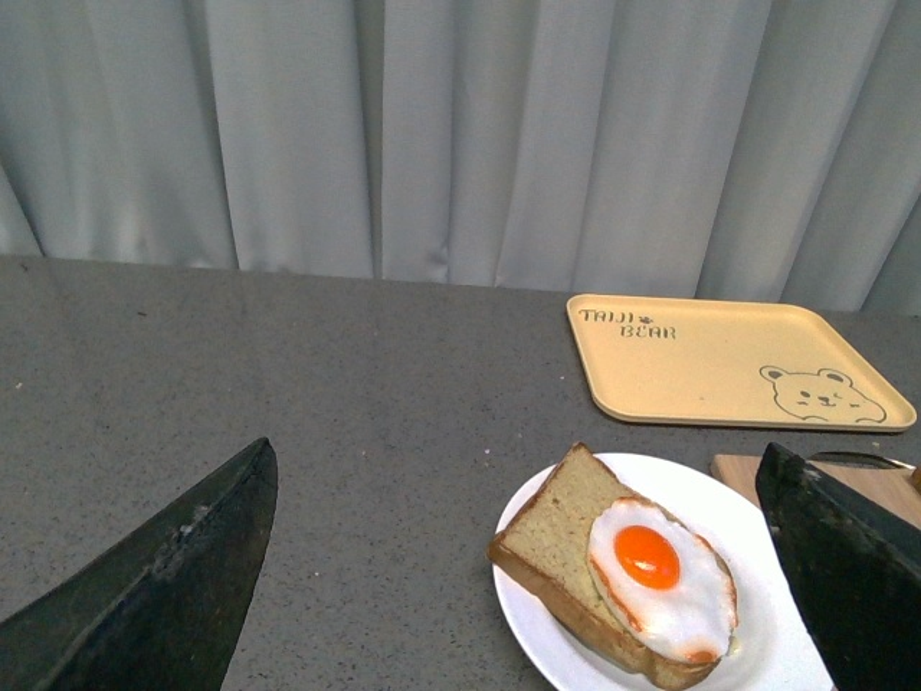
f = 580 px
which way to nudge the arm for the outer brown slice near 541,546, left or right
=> right
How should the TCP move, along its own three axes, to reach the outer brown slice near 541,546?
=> right 38 millimetres; down 191 millimetres; forward 152 millimetres
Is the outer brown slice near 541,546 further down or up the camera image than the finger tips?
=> down
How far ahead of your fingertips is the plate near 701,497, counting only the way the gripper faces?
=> 231 millimetres
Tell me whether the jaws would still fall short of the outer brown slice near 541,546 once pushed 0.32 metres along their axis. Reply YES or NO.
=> NO
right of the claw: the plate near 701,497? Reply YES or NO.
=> YES
